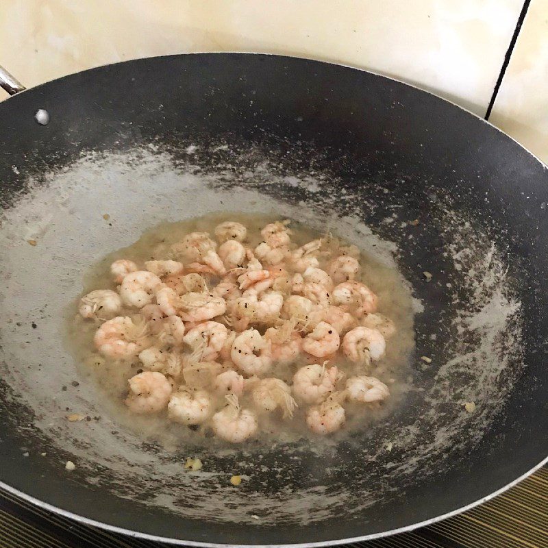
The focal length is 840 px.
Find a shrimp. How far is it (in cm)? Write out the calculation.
Pixel: (122, 337)
Edge pixels: (95, 344), (148, 329)
Size in the image = √((148 − 95)² + (344 − 329)²) = 55 px
True size ≈ 3.4 cm
Distance from the camera = focal length × true size ÷ size in the image = 840 × 3.4 ÷ 55 = 51.9 cm
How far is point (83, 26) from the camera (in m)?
0.64
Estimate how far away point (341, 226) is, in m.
0.59
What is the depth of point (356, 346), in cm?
51.8
